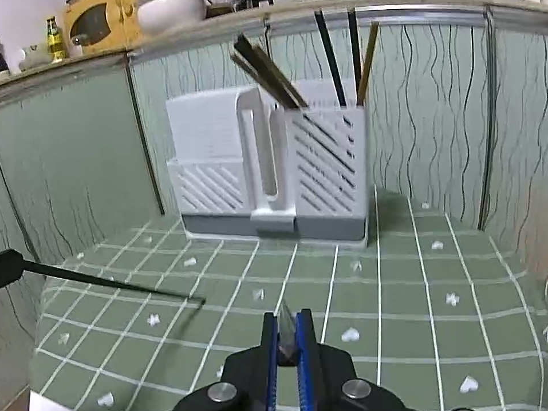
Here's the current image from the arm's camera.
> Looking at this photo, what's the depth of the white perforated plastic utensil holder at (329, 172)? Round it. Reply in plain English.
0.37 meters or so.
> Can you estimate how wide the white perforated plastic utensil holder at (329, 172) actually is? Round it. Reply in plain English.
About 0.08 meters, judging by the image.
